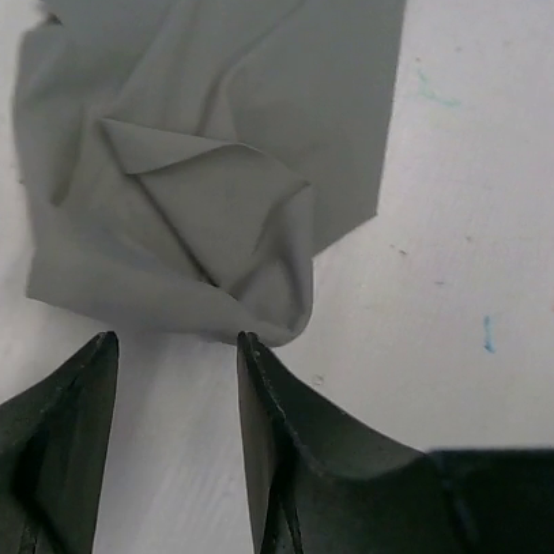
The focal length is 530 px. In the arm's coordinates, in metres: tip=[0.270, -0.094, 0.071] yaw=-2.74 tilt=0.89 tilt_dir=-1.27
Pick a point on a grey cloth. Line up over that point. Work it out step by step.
Grey cloth: at (204, 89)
Going straight down, the gripper lands at: (169, 325)
Gap right in the image ≈ 0.013 m
Gap up in the image ≈ 0.092 m
Image right, in the arm's axes = (cos(yaw), sin(yaw)) = (cos(-2.74), sin(-2.74)) = (-0.920, -0.391)
Image up, in the arm's axes = (-sin(yaw), cos(yaw)) = (0.391, -0.920)
Move = gap right * image right + gap up * image up = 0.013 * (-0.920, -0.391) + 0.092 * (0.391, -0.920) = (0.024, -0.090) m
New position = tip + move = (0.270, -0.094) + (0.024, -0.090) = (0.294, -0.184) m
Distance to move = sqrt(0.024^2 + (-0.090)^2) = 0.093 m
Lined up before moving (within 0.02 m)? 0.093 >= 0.02, so no
